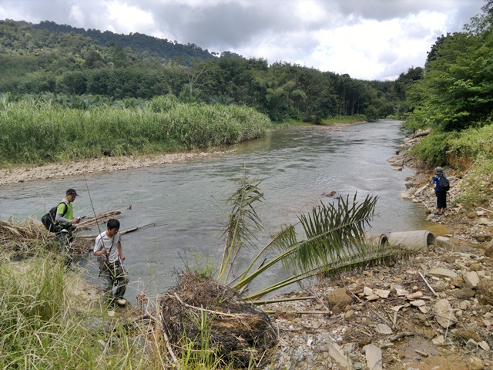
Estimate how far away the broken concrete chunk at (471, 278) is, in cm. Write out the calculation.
Opposite edges: (463, 279), (479, 279)
Physical size: about 23.4 cm
Size in pixels = 479 - 463 = 16 px
Focal length: about 340 px
Depth = focal length * physical size / size in pixels = 340 * 23.4 / 16 = 497.2 cm
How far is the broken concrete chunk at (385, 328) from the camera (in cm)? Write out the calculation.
Opposite edges: (376, 327), (392, 330)
Physical size: about 20.3 cm
Size in pixels = sqrt((392 - 376)^2 + (330 - 327)^2) = 16 px
Depth = focal length * physical size / size in pixels = 340 * 20.3 / 16 = 431.4 cm
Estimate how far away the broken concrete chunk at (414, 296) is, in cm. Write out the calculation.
Opposite edges: (406, 298), (422, 293)
Physical size: about 23.0 cm
Size in pixels = sqrt((422 - 406)^2 + (298 - 293)^2) = 17 px
Depth = focal length * physical size / size in pixels = 340 * 23.0 / 17 = 460.0 cm
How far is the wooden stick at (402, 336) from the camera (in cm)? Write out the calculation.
Opposite edges: (389, 340), (414, 333)
Physical size: about 31.0 cm
Size in pixels = sqrt((414 - 389)^2 + (340 - 333)^2) = 26 px
Depth = focal length * physical size / size in pixels = 340 * 31.0 / 26 = 405.4 cm
